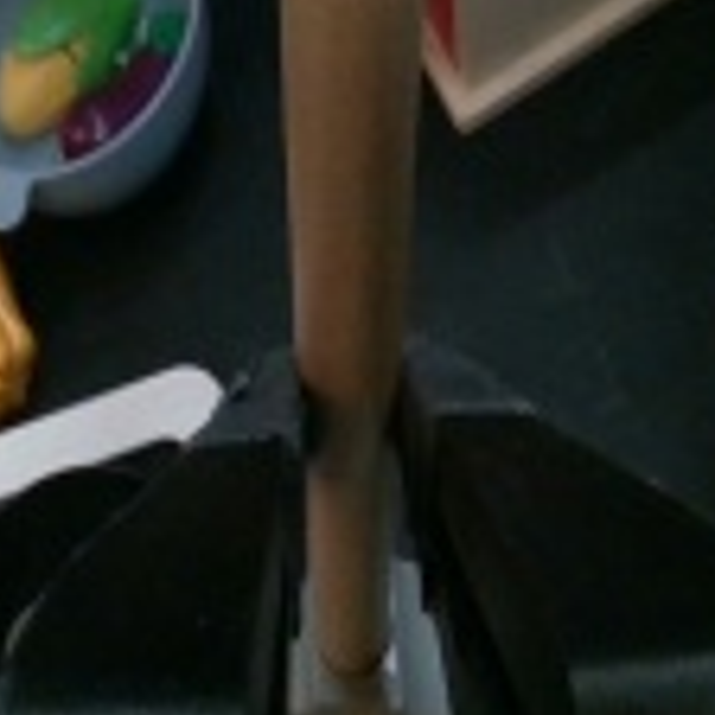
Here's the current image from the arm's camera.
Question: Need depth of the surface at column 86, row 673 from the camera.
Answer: 7.5 centimetres

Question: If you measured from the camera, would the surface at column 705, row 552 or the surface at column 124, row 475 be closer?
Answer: The surface at column 705, row 552

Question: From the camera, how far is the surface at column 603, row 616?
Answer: 8.1 centimetres

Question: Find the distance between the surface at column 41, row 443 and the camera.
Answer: 38.4 centimetres

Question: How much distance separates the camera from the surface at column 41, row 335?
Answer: 44.4 centimetres

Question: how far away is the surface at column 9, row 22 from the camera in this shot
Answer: 46.6 centimetres

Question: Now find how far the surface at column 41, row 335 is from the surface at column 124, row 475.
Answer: 10.5 centimetres

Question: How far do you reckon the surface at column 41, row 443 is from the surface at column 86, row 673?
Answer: 32.5 centimetres

